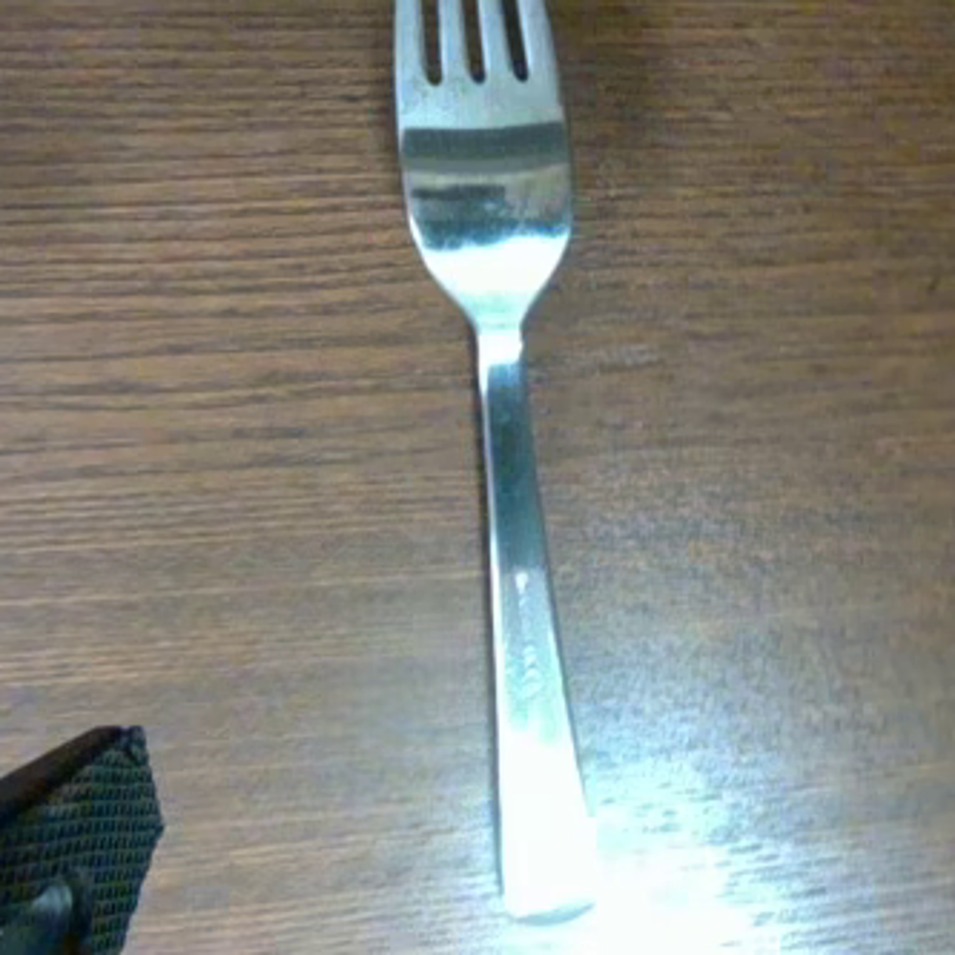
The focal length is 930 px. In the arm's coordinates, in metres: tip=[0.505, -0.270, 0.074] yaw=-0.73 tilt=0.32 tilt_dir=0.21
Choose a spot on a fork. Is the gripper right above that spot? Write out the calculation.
Fork: pixel (486, 147)
Going straight down, the gripper lands at: (508, 554)
Gap right in the picture ~ -0.005 m
Gap up in the picture ~ 0.070 m
Picture right, in the arm's axes = (cos(yaw), sin(yaw)) = (cos(-0.73), sin(-0.73)) = (0.745, -0.667)
Picture up, in the arm's axes = (-sin(yaw), cos(yaw)) = (0.667, 0.745)
Move = gap right * picture right + gap up * picture up = -0.005 * (0.745, -0.667) + 0.070 * (0.667, 0.745) = (0.043, 0.055) m
Goal = tip + move = (0.505, -0.270) + (0.043, 0.055) = (0.548, -0.215) m
Length of the move = sqrt(0.043**2 + 0.055**2) = 0.070 m
Lined up (within 0.02 m)? 0.070 >= 0.02, so no
